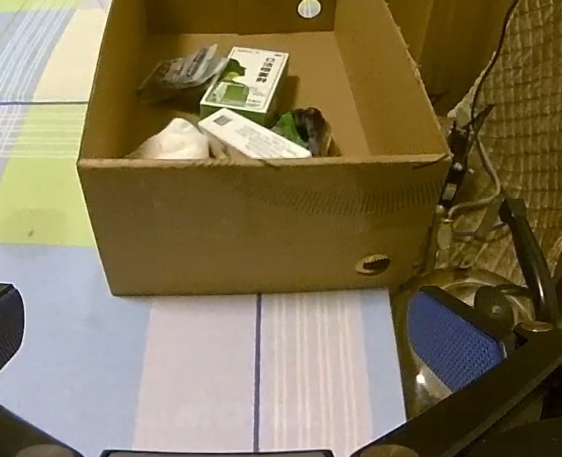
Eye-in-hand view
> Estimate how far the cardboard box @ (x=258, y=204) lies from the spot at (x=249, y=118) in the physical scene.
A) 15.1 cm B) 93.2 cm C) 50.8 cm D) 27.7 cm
A
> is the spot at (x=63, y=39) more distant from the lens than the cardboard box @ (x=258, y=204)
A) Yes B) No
A
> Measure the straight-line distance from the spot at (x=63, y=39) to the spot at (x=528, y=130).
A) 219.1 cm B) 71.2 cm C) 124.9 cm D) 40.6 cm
B
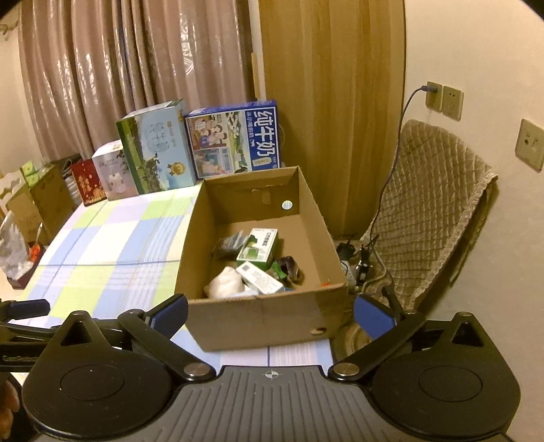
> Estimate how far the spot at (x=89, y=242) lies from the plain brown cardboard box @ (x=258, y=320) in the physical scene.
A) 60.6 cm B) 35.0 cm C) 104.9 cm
A
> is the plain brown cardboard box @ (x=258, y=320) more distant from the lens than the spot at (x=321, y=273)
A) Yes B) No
B
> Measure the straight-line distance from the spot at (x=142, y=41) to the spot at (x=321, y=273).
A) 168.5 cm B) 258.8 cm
A
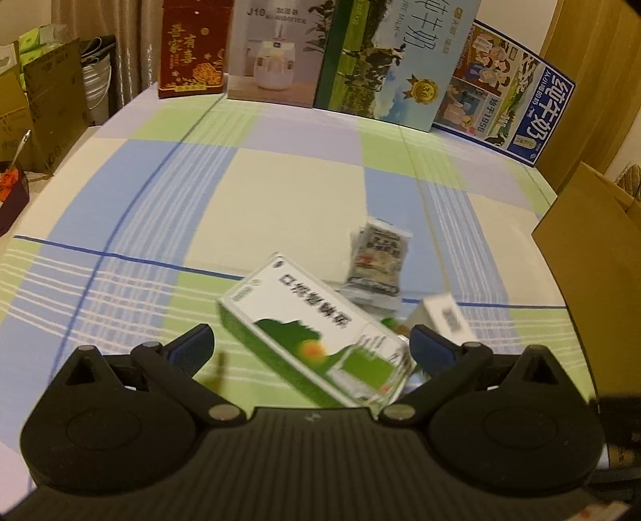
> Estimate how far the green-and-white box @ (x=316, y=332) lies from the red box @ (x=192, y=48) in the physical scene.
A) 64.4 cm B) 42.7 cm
B
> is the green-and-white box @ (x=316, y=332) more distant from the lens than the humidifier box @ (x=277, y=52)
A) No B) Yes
A
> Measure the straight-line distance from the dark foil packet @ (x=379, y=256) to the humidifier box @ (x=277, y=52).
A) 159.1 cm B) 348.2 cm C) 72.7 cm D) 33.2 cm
D
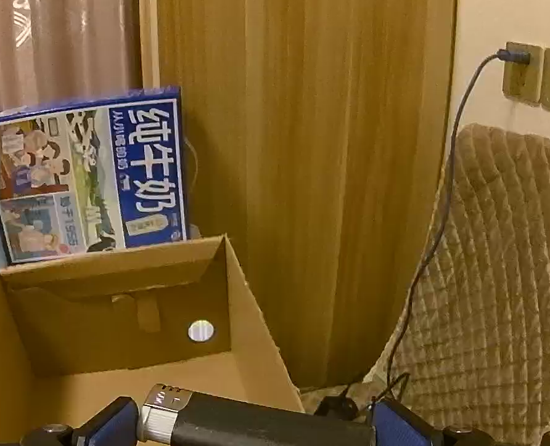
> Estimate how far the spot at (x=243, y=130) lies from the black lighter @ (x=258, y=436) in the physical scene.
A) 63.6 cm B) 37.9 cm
A
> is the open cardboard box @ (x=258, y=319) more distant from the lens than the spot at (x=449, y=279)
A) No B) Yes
A
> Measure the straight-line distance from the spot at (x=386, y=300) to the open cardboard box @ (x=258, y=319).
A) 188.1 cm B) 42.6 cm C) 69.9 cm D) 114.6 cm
C
